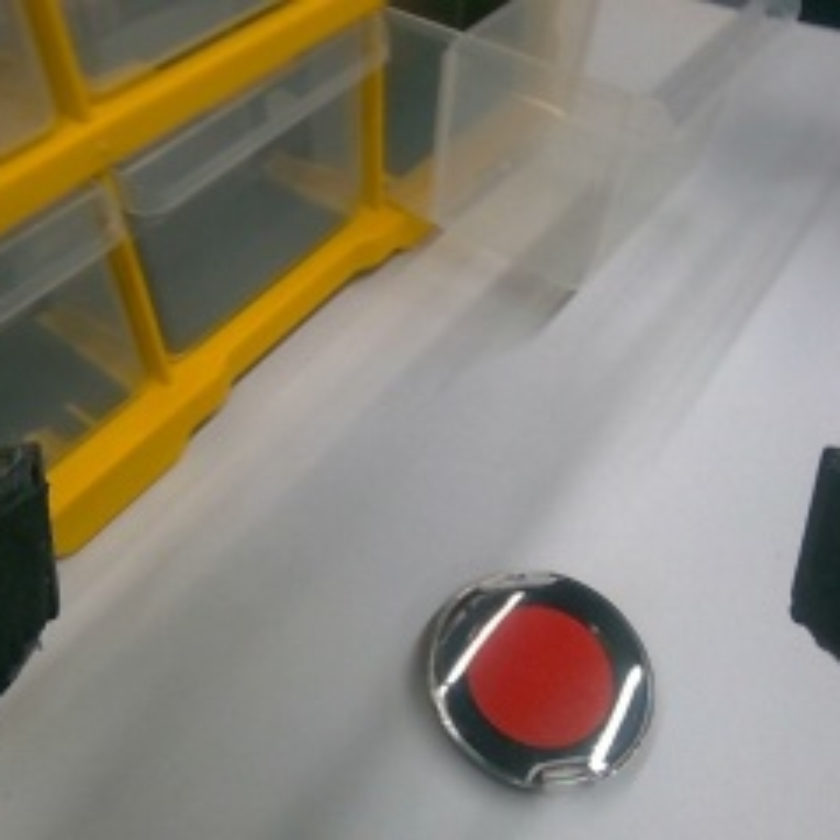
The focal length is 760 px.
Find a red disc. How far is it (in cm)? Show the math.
Position in the image: (540, 673)
Opposite edges: (493, 630), (594, 731)
Span in pixels = sqrt((594 - 493)^2 + (731 - 630)^2) = 143 px
Actual span: about 3.8 cm
Distance from the camera = focal length * actual span / span in pixels = 760 * 3.8 / 143 = 20.2 cm
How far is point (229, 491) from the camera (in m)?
0.264
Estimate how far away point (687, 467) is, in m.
0.267
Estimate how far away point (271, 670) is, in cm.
22.5
